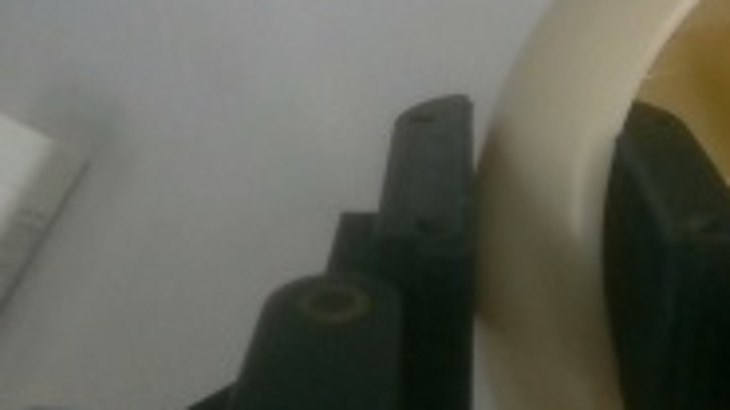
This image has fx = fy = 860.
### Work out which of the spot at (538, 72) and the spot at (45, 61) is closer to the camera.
the spot at (538, 72)

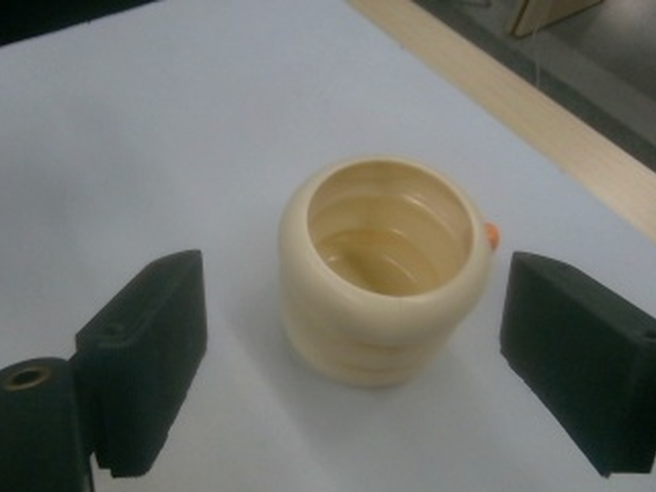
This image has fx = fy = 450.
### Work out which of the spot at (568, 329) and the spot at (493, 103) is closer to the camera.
the spot at (568, 329)

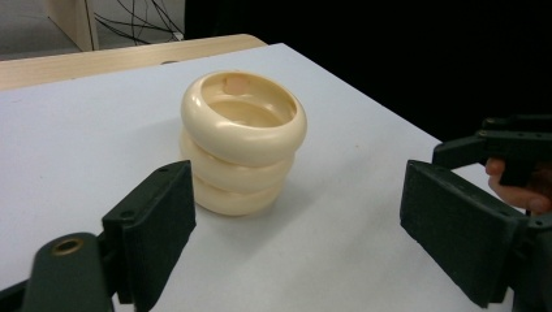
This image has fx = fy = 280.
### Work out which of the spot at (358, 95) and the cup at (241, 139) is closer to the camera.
the cup at (241, 139)

